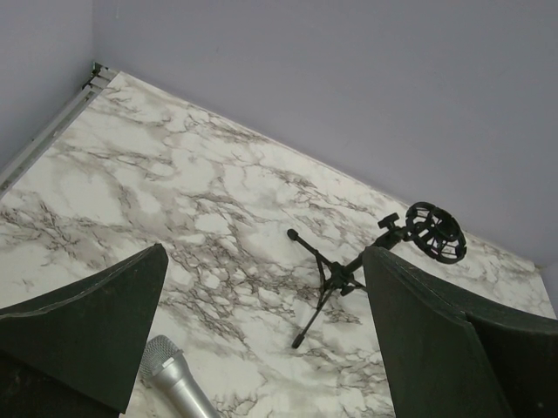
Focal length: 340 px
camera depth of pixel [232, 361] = 0.445 meters.
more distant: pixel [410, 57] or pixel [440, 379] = Pixel [410, 57].
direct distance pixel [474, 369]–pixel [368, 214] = 0.672 meters.
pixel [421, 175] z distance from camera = 0.745 meters.
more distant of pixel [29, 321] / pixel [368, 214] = Pixel [368, 214].
